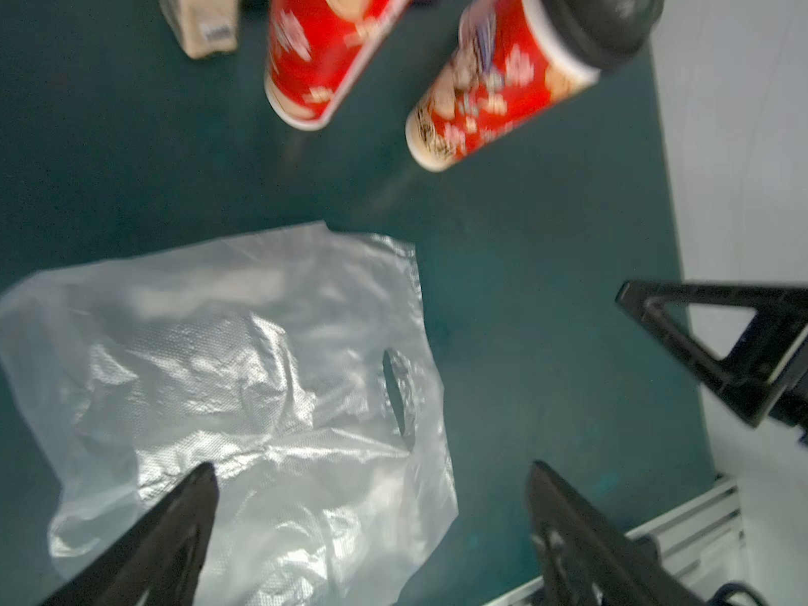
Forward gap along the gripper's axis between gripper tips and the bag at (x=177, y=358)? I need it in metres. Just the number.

0.131

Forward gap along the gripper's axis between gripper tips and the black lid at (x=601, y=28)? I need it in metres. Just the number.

0.144

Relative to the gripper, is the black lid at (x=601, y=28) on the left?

No.

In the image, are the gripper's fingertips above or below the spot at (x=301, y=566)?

Above.

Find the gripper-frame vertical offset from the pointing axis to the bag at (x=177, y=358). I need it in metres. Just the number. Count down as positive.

0.057

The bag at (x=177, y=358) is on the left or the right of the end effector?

left

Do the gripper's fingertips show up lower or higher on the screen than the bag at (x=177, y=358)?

Lower.

